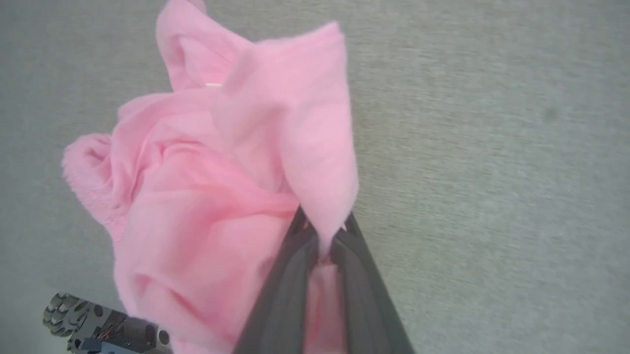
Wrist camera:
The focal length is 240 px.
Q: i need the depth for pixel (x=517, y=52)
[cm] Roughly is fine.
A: Roughly 12 cm
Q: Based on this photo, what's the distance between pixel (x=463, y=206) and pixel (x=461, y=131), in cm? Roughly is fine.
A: Roughly 4 cm
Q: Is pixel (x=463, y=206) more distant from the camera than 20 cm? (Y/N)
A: N
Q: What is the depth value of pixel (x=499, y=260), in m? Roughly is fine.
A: Roughly 0.13 m
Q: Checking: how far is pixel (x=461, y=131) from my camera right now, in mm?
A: Roughly 128 mm
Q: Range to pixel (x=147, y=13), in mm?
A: Roughly 161 mm
